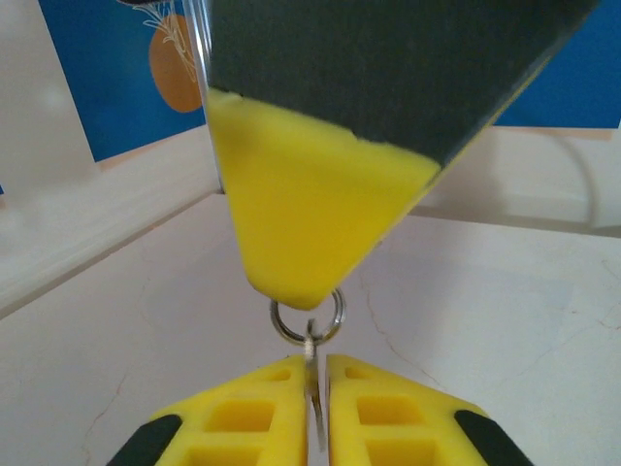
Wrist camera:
[request] Identify whichever of point (545, 382) and point (270, 246) lies farther from the camera.
[reply] Point (545, 382)
[request] Where along the depth axis is point (591, 401), counting from the camera?
[reply] 28.8 centimeters
[request] What is the depth separation between point (120, 384) and point (474, 309), the farther of the two?
[reply] 5.3 centimeters
[request] Estimate the camera's range to point (113, 180).
[reply] 58.4 centimeters
[request] How far is point (132, 160) from where the picture was taken?
[reply] 61.0 centimeters
[request] What's the spatial distance between point (132, 160) and point (474, 309)?
[reply] 54.2 centimeters
